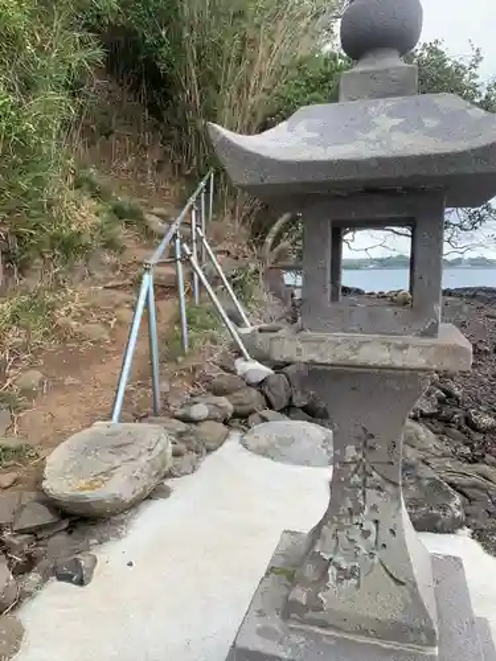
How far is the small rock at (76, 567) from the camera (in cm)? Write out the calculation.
Endpoints: (55, 568), (95, 568)
Real size ≈ 14.1 cm
Apparent size = 95 - 55 = 40 px
Focal length ≈ 510 px
Distance = focal length · real size / apparent size = 510 · 14.1 / 40 = 179.8 cm
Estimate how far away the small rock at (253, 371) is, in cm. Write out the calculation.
Endpoints: (235, 360), (267, 377)
Real size ≈ 24.4 cm
Apparent size = √((267 - 235)² + (377 - 360)²) = 36 px
Distance = focal length · real size / apparent size = 510 · 24.4 / 36 = 345.7 cm
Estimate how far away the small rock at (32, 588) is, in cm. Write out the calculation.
Endpoints: (19, 600), (45, 574)
Real size ≈ 12.5 cm
Apparent size = √((45 - 19)² + (600 - 574)²) = 37 px
Distance = focal length · real size / apparent size = 510 · 12.5 / 37 = 172.3 cm
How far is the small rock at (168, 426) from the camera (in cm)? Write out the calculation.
Endpoints: (142, 419), (189, 428)
Real size ≈ 26.2 cm
Apparent size = √((189 - 142)² + (428 - 419)²) = 48 px
Distance = focal length · real size / apparent size = 510 · 26.2 / 48 = 278.4 cm
